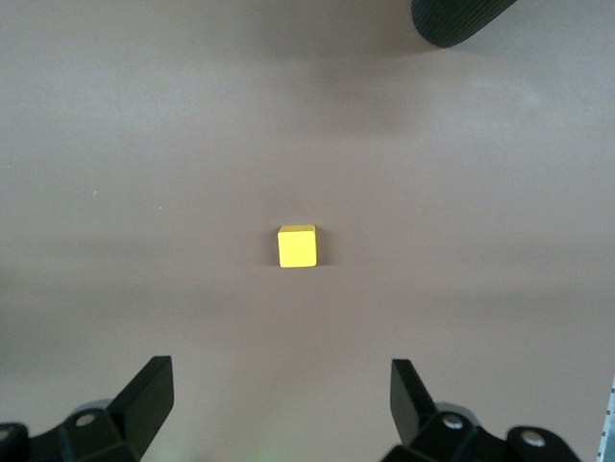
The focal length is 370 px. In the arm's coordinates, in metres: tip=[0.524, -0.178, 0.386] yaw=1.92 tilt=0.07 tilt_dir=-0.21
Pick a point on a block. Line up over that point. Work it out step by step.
Block: at (297, 247)
Where the gripper would land: (309, 231)
Error right in the picture ≈ -0.015 m
Error up in the picture ≈ -0.022 m
Picture right, in the arm's axes = (cos(yaw), sin(yaw)) = (cos(1.92), sin(1.92)) = (-0.342, 0.940)
Picture up, in the arm's axes = (-sin(yaw), cos(yaw)) = (-0.940, -0.342)
Move = error right × picture right + error up × picture up = -0.015 × (-0.342, 0.940) + (-0.022) × (-0.940, -0.342) = (0.026, -0.007) m
Target = tip + move = (0.524, -0.178) + (0.026, -0.007) = (0.550, -0.185) m
Length of the move = √(0.026² + (-0.007)²) = 0.027 m
Already lined up (within 0.02 m)? 0.027 ≥ 0.02, so no
